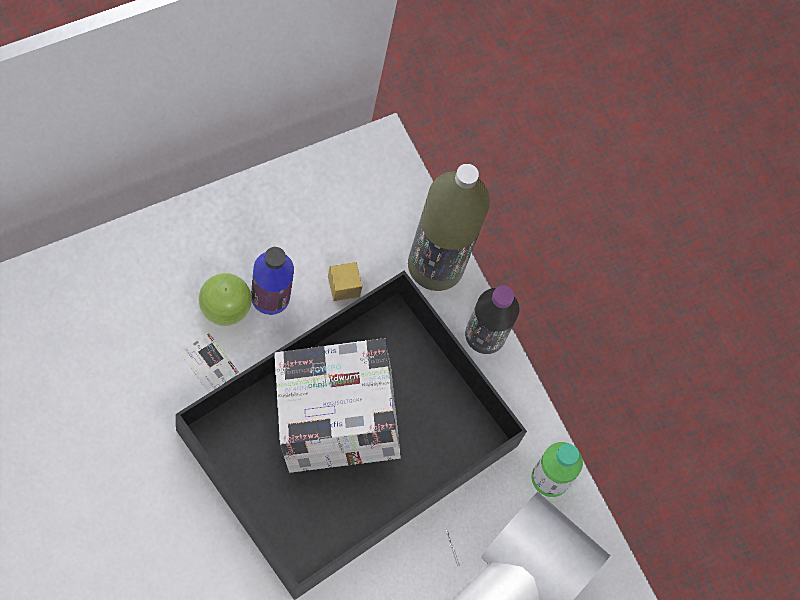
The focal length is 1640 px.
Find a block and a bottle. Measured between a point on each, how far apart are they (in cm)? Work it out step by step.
Block: pixel (344, 281), depth ≈ 244.2 cm
Bottle: pixel (448, 228), depth ≈ 229.4 cm
Gap in the image plane ≈ 16.7 cm
Depth gap = 244.2 - 229.4 = 14.8 cm
Total distance = sqrt(gap in the image plane^2 + depth gap^2) = sqrt(16.7^2 + 14.8^2) = 22.3 cm
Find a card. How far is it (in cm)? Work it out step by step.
Position in the image: (209, 362)
Edges: (194, 342), (224, 382)
Apparent size = sqrt((224 - 194)^2 + (382 - 342)^2) = 50 px
True size ≈ 7.5 cm
Distance = focal length * true size / apparent size = 1640 * 7.5 / 50 = 246.0 cm
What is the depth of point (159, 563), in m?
2.292
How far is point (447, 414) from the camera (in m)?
2.422
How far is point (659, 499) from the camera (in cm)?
316.7
